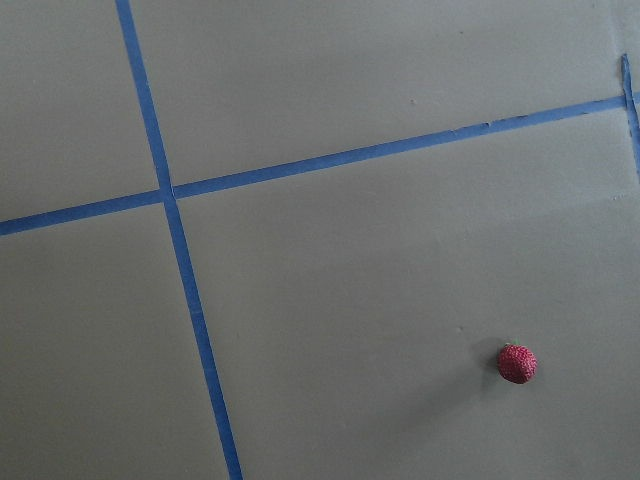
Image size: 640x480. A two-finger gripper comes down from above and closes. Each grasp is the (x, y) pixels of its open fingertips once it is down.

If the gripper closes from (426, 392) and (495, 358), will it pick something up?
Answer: No

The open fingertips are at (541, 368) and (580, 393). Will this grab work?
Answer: No

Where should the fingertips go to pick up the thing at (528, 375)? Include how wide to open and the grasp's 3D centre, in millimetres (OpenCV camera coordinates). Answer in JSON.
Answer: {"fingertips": [[473, 373], [543, 346]], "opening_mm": 65, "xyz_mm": [157, 97, 386]}

